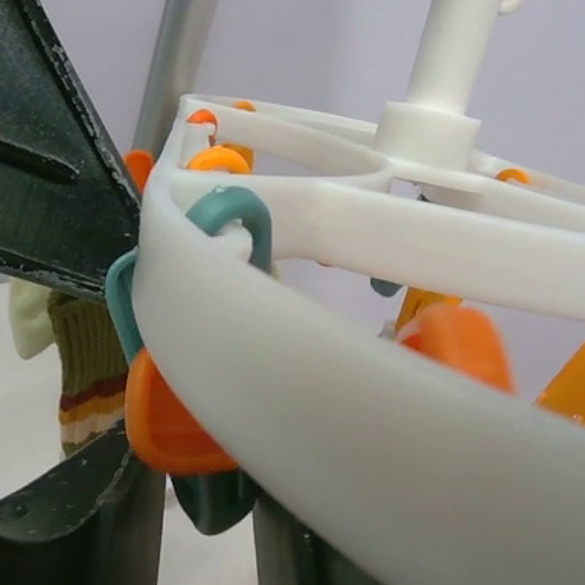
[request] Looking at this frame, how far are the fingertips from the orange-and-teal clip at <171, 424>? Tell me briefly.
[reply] Measured from the fingertips, the orange-and-teal clip at <171, 424> is 6.1cm away.
